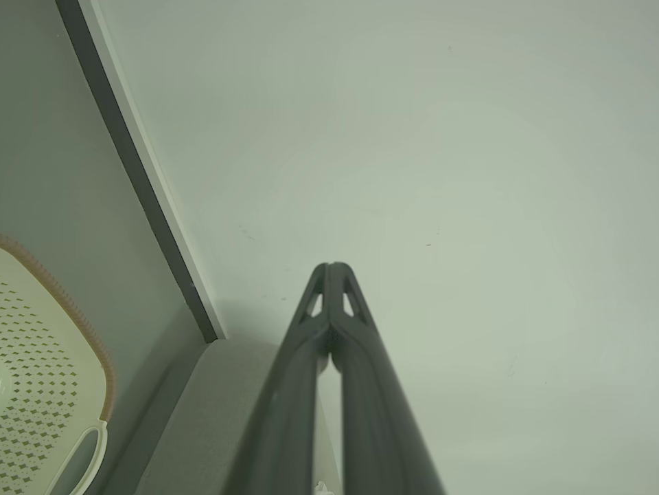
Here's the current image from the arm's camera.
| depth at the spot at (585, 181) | 585 mm |
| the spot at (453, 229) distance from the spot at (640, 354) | 560 mm |
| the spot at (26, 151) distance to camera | 466 mm |
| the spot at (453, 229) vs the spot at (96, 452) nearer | The spot at (96, 452) |
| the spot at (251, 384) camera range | 671 mm |
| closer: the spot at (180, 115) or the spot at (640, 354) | The spot at (180, 115) |
